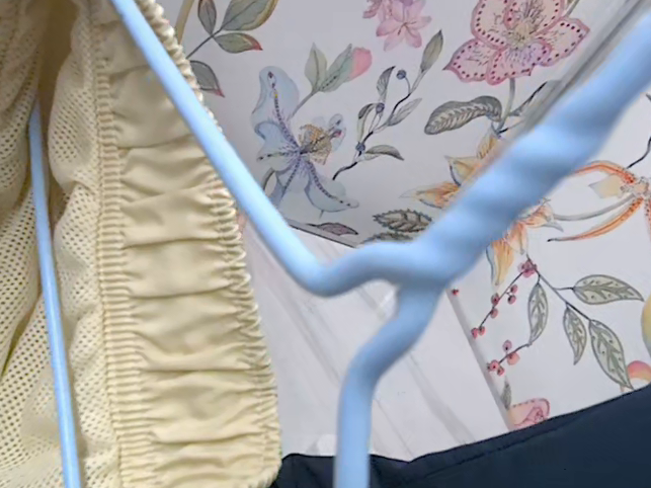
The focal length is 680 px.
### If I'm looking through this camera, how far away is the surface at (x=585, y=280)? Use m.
0.814 m

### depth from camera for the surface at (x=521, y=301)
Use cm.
88.2 cm

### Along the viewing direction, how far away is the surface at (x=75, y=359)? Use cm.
17.6 cm

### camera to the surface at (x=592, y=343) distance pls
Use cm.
78.8 cm

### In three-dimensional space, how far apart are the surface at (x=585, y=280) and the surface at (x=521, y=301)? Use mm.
93 mm

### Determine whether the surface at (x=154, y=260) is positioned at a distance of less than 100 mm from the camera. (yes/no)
No

